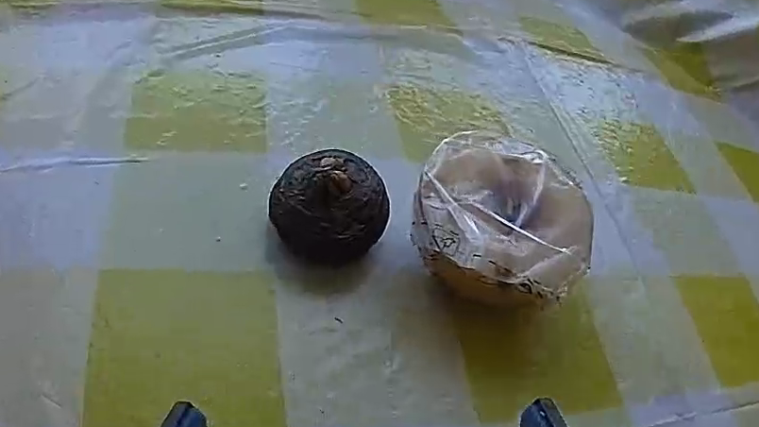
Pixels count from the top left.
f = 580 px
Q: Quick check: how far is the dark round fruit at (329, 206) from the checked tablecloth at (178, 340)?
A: 61 millimeters
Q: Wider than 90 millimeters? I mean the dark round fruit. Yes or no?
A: no
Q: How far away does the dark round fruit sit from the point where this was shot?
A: 179 millimeters
